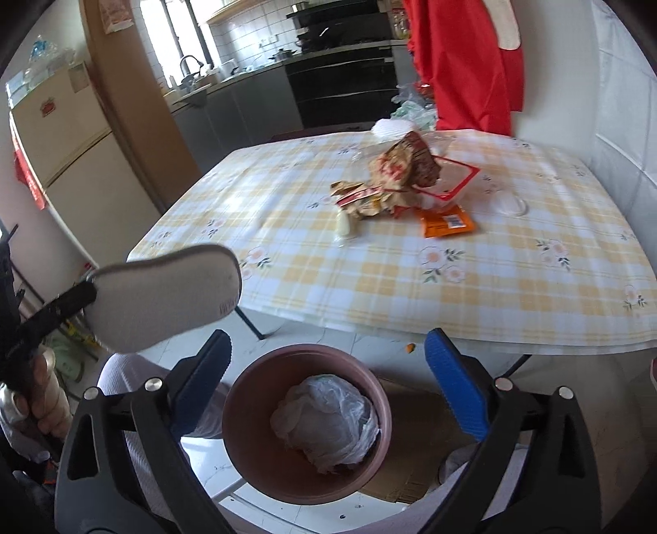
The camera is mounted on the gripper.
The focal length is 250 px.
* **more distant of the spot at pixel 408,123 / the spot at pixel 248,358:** The spot at pixel 248,358.
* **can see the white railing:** No.
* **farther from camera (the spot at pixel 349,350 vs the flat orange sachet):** The spot at pixel 349,350.
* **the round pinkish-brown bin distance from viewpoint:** 0.372 m.
